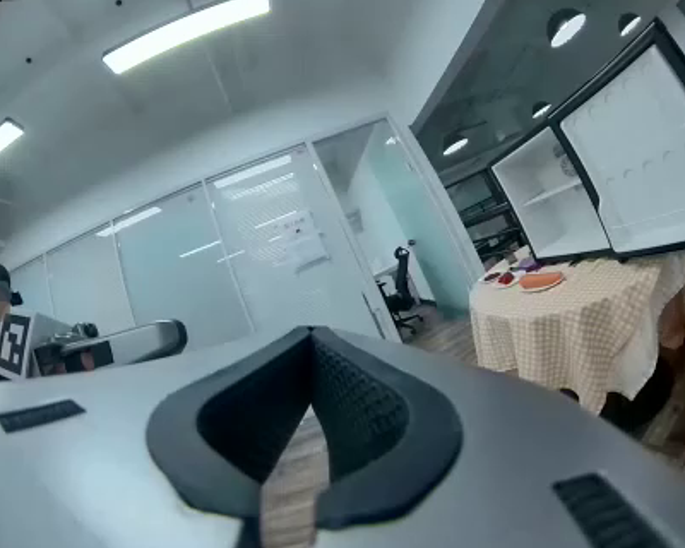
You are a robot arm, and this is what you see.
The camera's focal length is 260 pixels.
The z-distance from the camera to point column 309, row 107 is 226 cm.
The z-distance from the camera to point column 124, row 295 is 203 cm.
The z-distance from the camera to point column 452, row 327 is 285 cm.
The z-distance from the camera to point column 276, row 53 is 195 cm.
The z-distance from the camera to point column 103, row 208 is 199 cm.
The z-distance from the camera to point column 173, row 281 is 210 cm.
